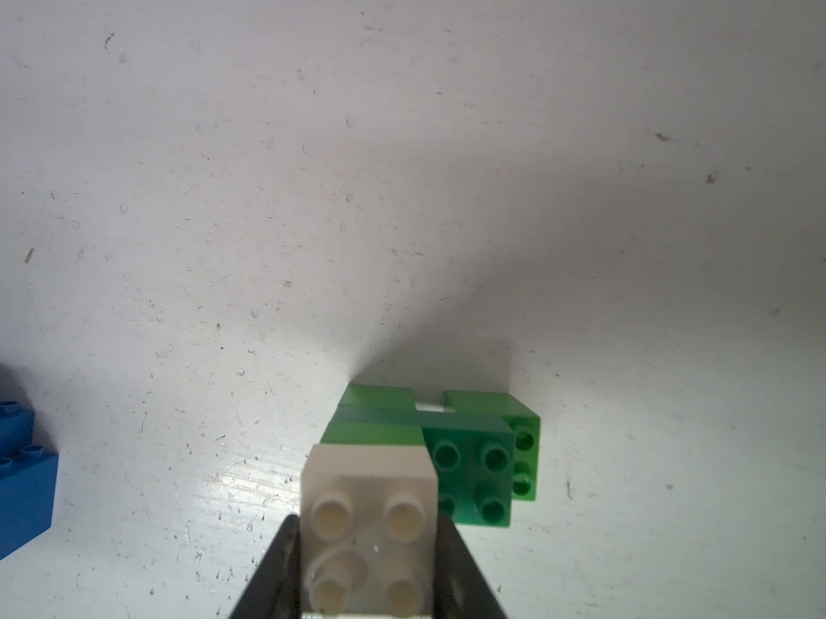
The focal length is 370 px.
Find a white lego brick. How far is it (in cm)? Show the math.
Position in the image: (368, 488)
Edge pixels: (300, 528), (435, 532)
Apparent size = sqrt((435 - 300)^2 + (532 - 528)^2) = 135 px
Physical size: about 3.1 cm
Depth = focal length * physical size / apparent size = 370 * 3.1 / 135 = 8.5 cm
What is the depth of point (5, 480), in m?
0.17
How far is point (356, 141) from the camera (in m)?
0.18
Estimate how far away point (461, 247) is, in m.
0.18
